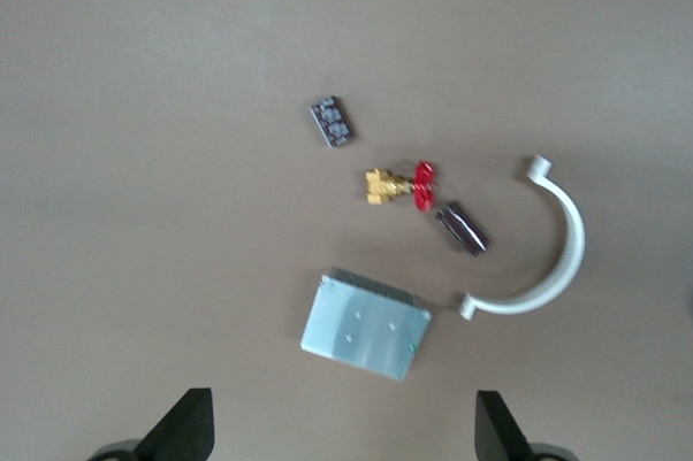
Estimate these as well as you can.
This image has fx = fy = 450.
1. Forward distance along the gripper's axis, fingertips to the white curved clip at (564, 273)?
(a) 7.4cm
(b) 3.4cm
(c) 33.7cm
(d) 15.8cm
c
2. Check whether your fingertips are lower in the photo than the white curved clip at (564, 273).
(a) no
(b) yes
b
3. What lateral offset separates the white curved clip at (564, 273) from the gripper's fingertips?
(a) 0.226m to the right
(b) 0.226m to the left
a
